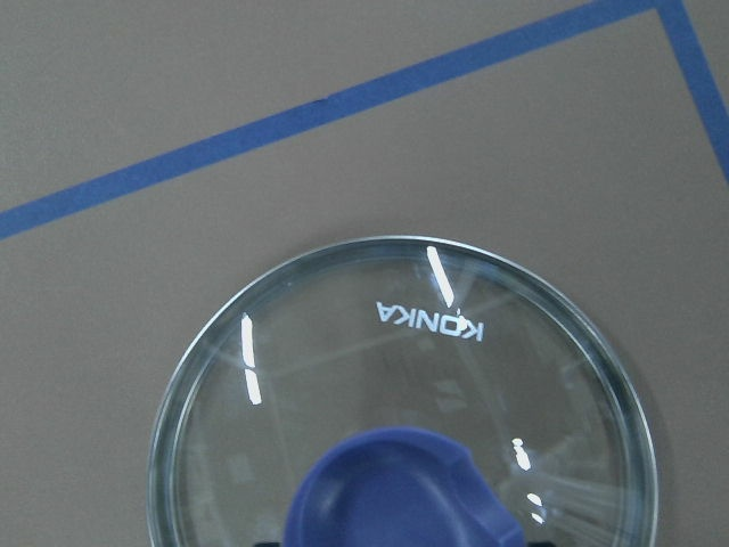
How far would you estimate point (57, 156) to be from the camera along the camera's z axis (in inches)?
7.98

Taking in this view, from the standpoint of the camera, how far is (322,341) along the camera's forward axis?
19.5cm

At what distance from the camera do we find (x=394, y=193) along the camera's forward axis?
196mm

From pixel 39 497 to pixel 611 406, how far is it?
0.212 m

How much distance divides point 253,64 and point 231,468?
0.497 ft

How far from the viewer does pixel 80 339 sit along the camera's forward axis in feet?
0.653

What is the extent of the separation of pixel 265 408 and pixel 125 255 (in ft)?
0.256

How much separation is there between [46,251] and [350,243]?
4.60 inches

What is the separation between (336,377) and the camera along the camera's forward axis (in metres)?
0.194

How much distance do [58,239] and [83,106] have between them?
5.2 cm

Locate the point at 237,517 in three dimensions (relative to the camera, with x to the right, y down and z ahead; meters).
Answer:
(-0.046, 0.088, 0.193)

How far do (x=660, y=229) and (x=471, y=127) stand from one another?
0.255 ft

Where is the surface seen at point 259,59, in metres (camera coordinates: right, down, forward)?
(-0.040, -0.082, 0.201)

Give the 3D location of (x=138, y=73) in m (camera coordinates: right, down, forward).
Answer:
(-0.087, -0.078, 0.203)

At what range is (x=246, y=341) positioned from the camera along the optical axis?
196mm

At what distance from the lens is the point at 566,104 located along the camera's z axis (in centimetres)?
19.5

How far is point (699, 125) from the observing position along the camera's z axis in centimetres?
19.2

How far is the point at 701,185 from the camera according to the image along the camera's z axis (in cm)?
19.1
